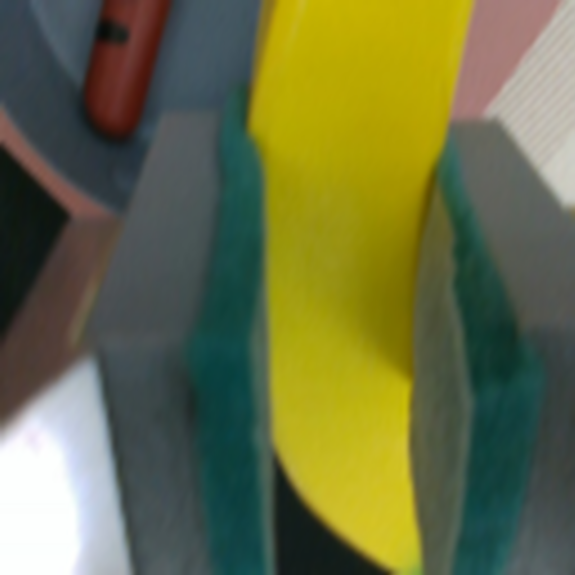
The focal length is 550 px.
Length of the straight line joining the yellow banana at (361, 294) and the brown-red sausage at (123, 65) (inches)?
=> It's about 6.3 inches.
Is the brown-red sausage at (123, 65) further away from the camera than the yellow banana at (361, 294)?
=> yes
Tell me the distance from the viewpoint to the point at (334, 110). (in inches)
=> 2.8 inches from the camera.
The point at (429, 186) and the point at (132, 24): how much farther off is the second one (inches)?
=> The point at (132, 24) is 5.0 inches farther back.
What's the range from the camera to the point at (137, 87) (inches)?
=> 8.3 inches.
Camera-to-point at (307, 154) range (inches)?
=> Roughly 2.9 inches from the viewpoint.
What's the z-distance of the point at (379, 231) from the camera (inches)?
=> The depth is 3.0 inches.
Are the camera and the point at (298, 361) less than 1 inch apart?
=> no
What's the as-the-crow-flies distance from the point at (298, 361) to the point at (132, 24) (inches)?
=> Roughly 6.1 inches.
